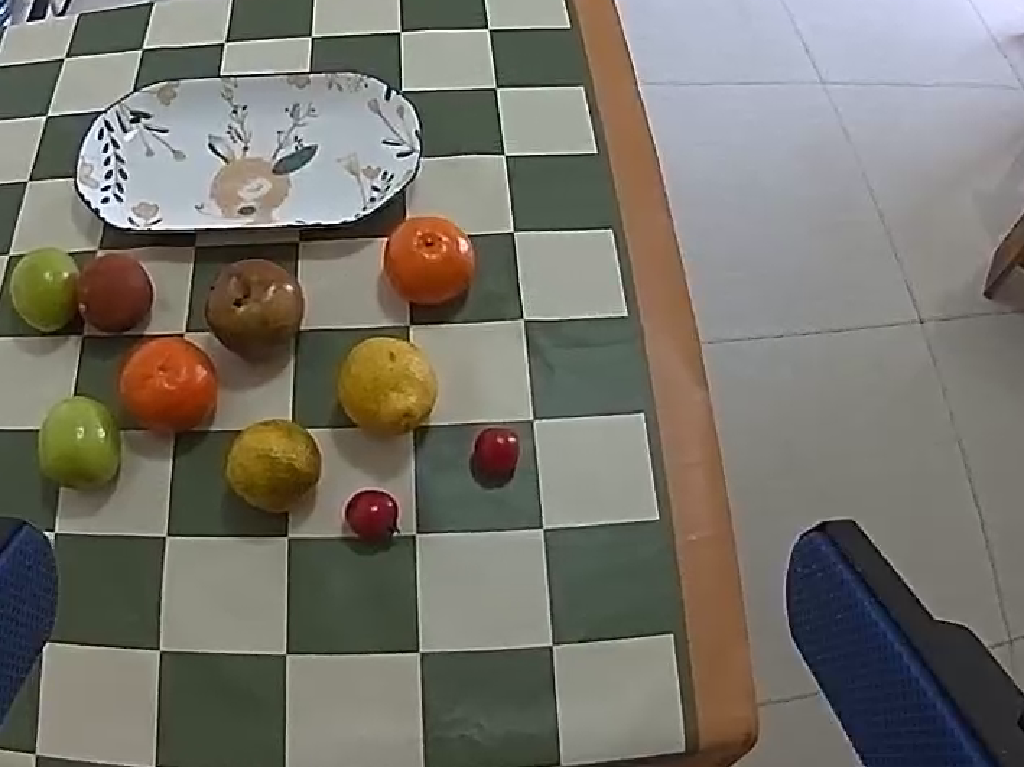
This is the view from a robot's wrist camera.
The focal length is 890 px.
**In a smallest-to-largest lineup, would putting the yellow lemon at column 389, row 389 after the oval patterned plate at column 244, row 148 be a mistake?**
Yes

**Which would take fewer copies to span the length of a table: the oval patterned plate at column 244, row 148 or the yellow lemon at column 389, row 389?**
The oval patterned plate

